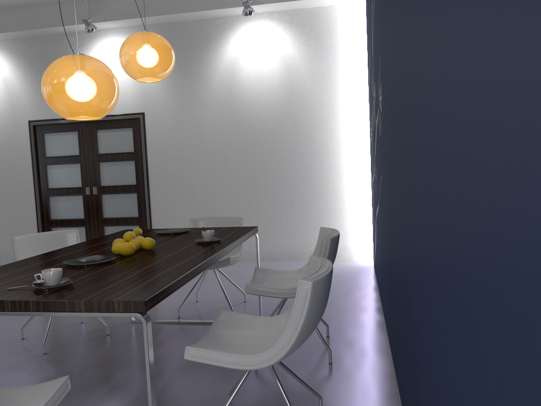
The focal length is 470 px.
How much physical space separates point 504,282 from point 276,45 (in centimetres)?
571

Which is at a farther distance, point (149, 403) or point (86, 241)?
point (86, 241)

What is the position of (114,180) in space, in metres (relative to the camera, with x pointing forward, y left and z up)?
(6.54, 2.17, 0.31)

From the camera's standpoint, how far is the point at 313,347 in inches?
127

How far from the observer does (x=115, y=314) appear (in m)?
1.72

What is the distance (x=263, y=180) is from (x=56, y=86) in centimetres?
409

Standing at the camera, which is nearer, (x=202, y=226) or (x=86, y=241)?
(x=86, y=241)

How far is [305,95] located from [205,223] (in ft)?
8.00

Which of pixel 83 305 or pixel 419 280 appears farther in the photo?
pixel 83 305

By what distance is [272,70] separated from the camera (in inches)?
236

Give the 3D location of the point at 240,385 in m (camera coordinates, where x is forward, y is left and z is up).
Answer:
(2.07, 0.13, -0.81)

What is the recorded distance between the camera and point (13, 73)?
6631 mm

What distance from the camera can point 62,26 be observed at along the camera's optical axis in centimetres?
612

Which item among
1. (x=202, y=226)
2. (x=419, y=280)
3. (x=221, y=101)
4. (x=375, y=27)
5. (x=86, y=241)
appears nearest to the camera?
(x=419, y=280)

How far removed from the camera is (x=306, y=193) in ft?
19.9

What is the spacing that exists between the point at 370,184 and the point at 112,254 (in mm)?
3887

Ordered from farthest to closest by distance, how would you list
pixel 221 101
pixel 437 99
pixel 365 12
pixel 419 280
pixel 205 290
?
pixel 221 101, pixel 365 12, pixel 205 290, pixel 419 280, pixel 437 99

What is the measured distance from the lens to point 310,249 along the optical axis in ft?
20.0

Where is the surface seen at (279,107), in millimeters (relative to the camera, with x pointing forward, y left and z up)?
(6021, -112, 1225)

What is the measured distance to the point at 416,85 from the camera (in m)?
1.48

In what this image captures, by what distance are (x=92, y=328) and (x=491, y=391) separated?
11.9ft

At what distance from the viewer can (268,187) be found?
20.1 ft

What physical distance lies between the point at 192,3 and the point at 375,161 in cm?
323
